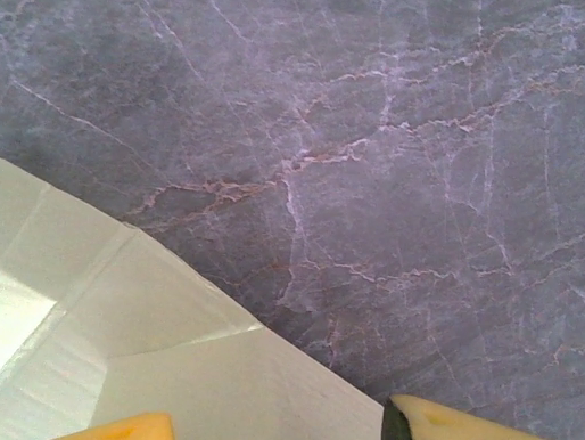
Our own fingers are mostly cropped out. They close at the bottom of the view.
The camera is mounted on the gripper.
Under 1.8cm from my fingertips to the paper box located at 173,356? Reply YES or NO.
NO
